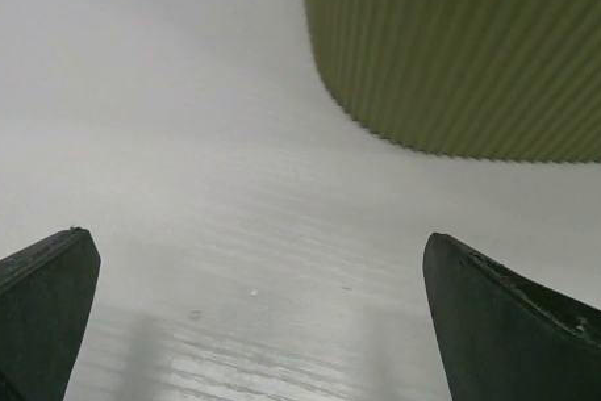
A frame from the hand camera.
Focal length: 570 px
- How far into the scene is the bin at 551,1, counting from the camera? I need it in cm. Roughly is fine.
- 15 cm from the camera.
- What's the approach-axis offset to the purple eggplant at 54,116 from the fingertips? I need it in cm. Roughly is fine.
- There isn't a purple eggplant in this view.
